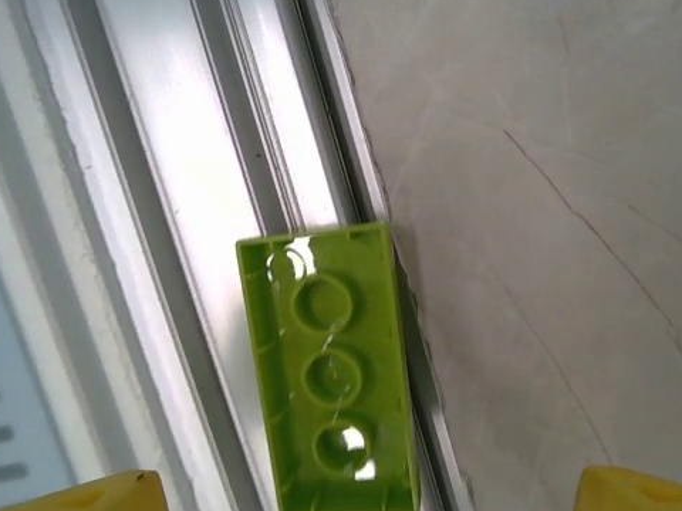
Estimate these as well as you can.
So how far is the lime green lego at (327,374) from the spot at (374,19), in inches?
Straight line: 3.0in.
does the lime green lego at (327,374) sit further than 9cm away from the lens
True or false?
true
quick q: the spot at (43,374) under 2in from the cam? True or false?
false
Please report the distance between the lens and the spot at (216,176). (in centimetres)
It's 13.0cm away.
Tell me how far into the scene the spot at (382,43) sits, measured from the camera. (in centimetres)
Maybe 11.9cm.
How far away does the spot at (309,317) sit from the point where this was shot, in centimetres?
Estimated at 12.0cm.
